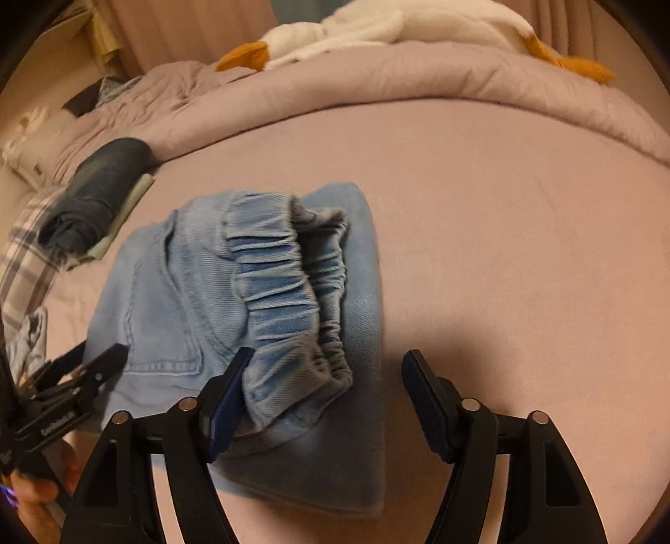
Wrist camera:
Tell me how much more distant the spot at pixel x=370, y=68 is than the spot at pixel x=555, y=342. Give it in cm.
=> 15.2 cm
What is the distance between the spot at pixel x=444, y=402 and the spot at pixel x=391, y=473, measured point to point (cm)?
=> 5.0 cm
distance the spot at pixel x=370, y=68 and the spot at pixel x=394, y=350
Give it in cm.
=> 34.4 cm
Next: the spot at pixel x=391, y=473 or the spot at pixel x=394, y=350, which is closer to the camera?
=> the spot at pixel x=391, y=473
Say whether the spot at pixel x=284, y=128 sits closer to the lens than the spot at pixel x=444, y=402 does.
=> no
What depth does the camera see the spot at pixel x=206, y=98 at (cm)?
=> 32.8 cm
